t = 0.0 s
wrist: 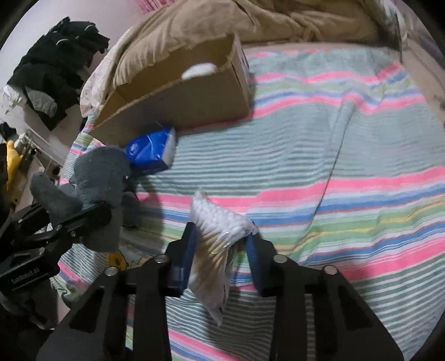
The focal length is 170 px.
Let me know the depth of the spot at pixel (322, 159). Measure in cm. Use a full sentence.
In this image, the depth of the spot at pixel (322, 159) is roughly 11.6 centimetres.
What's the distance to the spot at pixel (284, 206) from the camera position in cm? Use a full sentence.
Measured from the camera, the spot at pixel (284, 206) is 12.0 centimetres away.
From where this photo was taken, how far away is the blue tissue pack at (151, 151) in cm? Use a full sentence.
The distance from the camera to the blue tissue pack at (151, 151) is 17.6 centimetres.
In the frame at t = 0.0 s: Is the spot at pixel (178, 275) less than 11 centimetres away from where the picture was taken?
yes
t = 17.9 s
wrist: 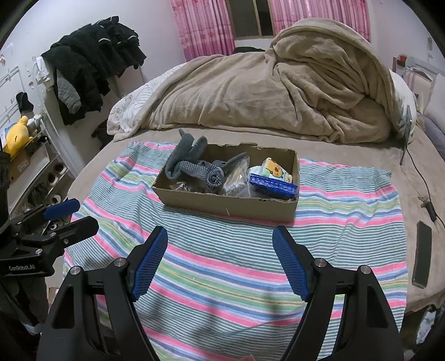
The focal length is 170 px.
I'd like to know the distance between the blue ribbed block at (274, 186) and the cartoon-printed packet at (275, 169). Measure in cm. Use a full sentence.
From the blue ribbed block at (274, 186) to the cartoon-printed packet at (275, 169) it is 6.6 centimetres.
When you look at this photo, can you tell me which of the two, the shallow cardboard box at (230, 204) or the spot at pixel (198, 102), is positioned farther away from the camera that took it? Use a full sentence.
Of the shallow cardboard box at (230, 204) and the spot at pixel (198, 102), the one farther from the camera is the spot at pixel (198, 102).
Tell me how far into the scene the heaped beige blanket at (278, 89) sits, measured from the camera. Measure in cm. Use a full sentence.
The camera sees the heaped beige blanket at (278, 89) at a depth of 43.5 centimetres.
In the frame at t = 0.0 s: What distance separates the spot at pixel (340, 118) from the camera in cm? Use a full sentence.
The distance from the camera to the spot at pixel (340, 118) is 12.0 centimetres.
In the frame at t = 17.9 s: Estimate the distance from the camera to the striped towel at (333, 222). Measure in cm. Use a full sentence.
The striped towel at (333, 222) appears at a camera distance of 23.4 centimetres.
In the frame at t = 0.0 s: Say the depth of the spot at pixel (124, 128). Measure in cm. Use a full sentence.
The spot at pixel (124, 128) is at a depth of 20.0 centimetres.
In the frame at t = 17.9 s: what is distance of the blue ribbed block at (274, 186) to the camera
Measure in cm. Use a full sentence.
Looking through the camera, the blue ribbed block at (274, 186) is about 22.8 centimetres away.
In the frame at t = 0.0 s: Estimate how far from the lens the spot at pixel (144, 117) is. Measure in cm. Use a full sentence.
Looking through the camera, the spot at pixel (144, 117) is about 17.9 centimetres away.
